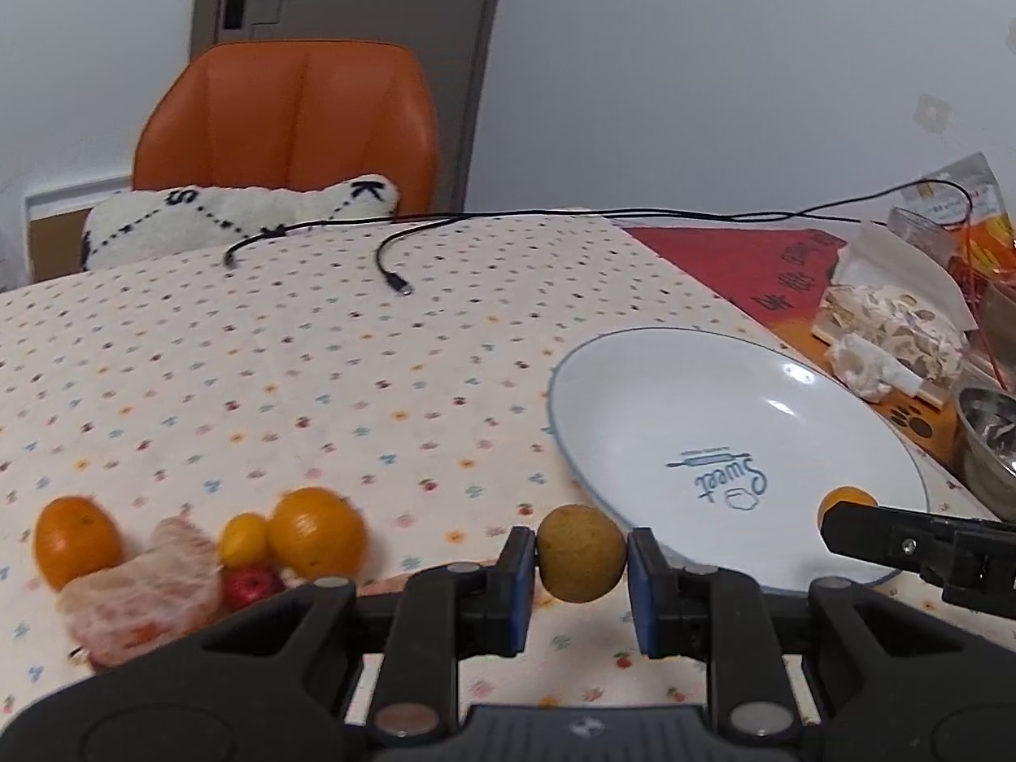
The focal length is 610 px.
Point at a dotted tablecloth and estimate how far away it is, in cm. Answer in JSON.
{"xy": [266, 377], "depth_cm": 31.1}
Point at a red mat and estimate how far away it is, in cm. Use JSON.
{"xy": [730, 255], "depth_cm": 65.8}
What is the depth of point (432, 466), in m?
0.28
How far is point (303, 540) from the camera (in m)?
0.20
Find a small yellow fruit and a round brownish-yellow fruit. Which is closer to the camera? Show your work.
Small yellow fruit: pixel (246, 540), depth ~ 19.8 cm
Round brownish-yellow fruit: pixel (581, 553), depth ~ 14.5 cm
Compare the depths: 14.5 < 19.8
Answer: round brownish-yellow fruit
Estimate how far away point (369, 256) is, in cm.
47.0
